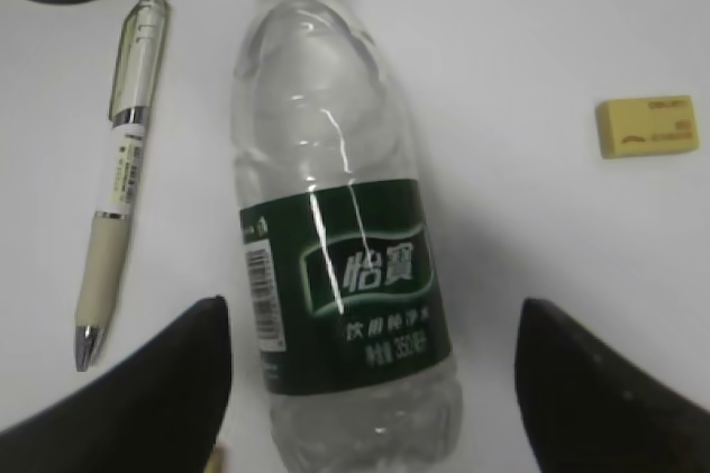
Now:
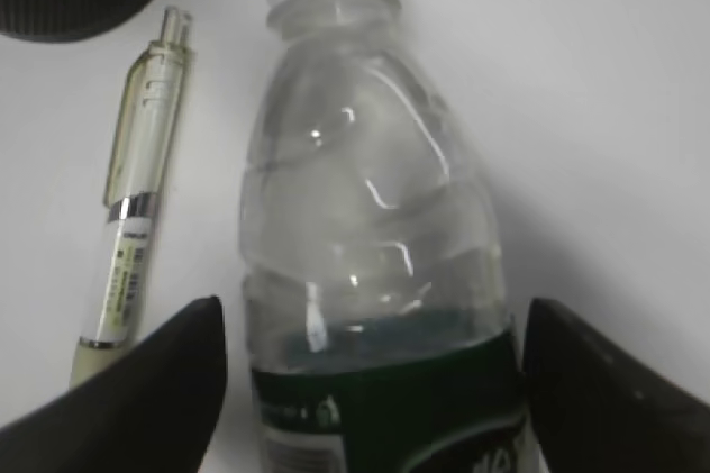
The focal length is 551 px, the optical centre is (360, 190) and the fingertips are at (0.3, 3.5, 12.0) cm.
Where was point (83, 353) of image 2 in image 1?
[98, 221]
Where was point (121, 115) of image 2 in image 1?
[120, 51]
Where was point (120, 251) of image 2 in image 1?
[123, 147]
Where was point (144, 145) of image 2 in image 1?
[138, 71]
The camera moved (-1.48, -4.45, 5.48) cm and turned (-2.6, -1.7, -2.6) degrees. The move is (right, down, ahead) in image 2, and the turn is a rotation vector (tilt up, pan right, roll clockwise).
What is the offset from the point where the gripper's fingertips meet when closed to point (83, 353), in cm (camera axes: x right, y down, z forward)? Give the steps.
Same point in image 1: (98, 221)
Lens distortion: small
Without the rotation = (98, 221) rotated by (2.6, 1.7, 2.6) degrees = (117, 184)
Disparity in y = 184 - 353 = -169 px
Pixels from centre = 184 - 190 = -6 px
Depth = (focal length · move down - pixels from centre · move ahead) / disparity = (551 · (-4.45) - (-6) · 5.48) / (-169) = (-2451.95 - (-32.88)) / (-169) = -2419.07 / (-169) = 14.3 cm
Right of the camera = (x - centre x) · depth / focal length = (83 - 360) · 14.3 / 551 = -7.2 cm
Down from the camera = (y - centre y) · depth / focal length = (353 - 190) · 14.3 / 551 = 4.2 cm
Offset = (right, down, depth) - fingertips = (-7.2, 4.2, 14.3) - (0.3, 3.5, 12.0) = (-7.5, 0.7, 2.3) cm
Would closing now pinch that exact spot? no
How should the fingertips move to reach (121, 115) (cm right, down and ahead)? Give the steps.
Same point in image 1: (120, 51)
Lens distortion: small
Without the rotation = (120, 51) rotated by (2.6, 1.7, 2.6) degrees = (143, 16)
Disparity in y = 16 - 115 = -99 px
Pixels from centre = 16 - 190 = -174 px
Depth = (focal length · move down - pixels from centre · move ahead) / disparity = (551 · (-4.45) - (-174) · 5.48) / (-99) = (-2451.95 - (-953.52)) / (-99) = -1498.43 / (-99) = 15.1 cm
Right of the camera = (x - centre x) · depth / focal length = (121 - 360) · 15.1 / 551 = -6.5 cm
Down from the camera = (y - centre y) · depth / focal length = (115 - 190) · 15.1 / 551 = -2.1 cm
Offset = (right, down, depth) - fingertips = (-6.5, -2.1, 15.1) - (0.3, 3.5, 12.0) = (-6.8, -5.6, 3.1) cm
Would closing now pinch that exact spot? no
